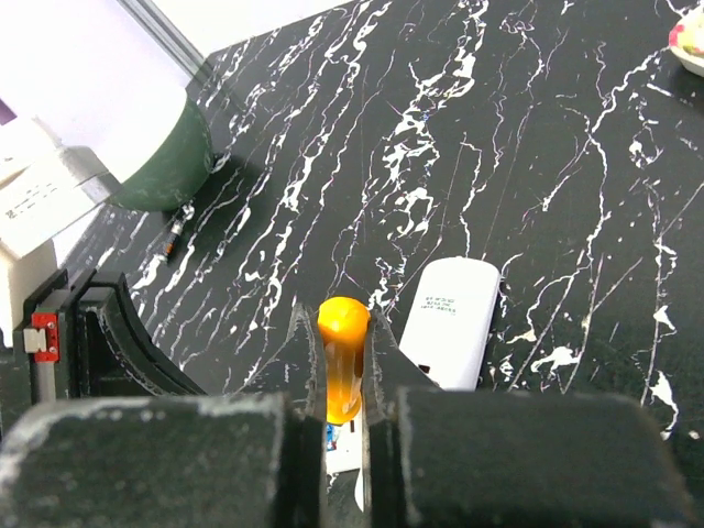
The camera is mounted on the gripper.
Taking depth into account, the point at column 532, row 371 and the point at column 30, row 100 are 71.1 cm apart.
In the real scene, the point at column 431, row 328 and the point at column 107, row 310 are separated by 15.1 cm, point to point.
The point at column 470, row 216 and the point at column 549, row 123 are 8.2 cm apart.
